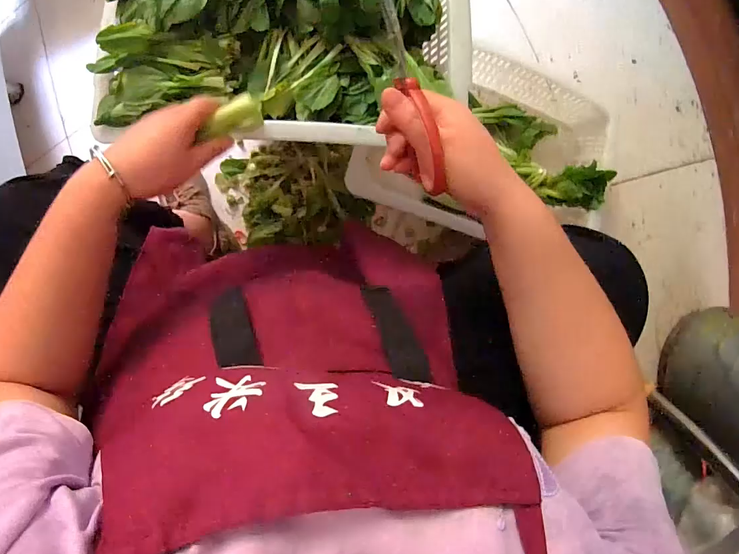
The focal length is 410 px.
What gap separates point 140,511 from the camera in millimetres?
129

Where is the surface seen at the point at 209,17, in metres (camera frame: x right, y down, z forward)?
(-0.173, -0.322, 0.398)

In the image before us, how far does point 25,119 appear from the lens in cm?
70.6

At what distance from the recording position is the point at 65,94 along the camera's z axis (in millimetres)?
679

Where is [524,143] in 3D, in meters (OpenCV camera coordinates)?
(0.300, -0.253, 0.710)

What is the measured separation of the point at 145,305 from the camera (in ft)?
1.183

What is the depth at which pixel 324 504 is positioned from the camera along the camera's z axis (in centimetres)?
15.0

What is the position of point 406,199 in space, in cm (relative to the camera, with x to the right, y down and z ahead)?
(6.3, -12.7, 67.1)

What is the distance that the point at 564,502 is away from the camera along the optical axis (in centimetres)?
18.8

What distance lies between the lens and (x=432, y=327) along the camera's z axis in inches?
15.63

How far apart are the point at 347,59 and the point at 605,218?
658 millimetres

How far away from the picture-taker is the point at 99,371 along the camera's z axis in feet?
0.825

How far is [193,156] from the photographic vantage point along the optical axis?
0.982 feet
